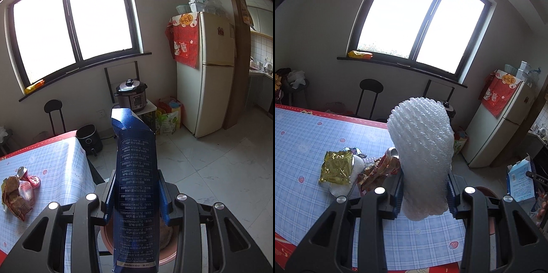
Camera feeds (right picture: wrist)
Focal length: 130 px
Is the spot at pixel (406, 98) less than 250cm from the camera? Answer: yes
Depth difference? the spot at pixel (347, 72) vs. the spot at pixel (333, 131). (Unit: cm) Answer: by 57.5cm
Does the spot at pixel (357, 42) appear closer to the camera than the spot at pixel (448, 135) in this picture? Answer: no
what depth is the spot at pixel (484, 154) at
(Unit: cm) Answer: Around 151.8cm.
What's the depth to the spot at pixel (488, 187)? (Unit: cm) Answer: Close to 146.1cm.
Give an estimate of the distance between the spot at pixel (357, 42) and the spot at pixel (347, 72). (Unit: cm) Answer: Close to 34.0cm.
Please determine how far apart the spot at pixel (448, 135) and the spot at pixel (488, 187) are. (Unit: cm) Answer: 184.3cm or so.
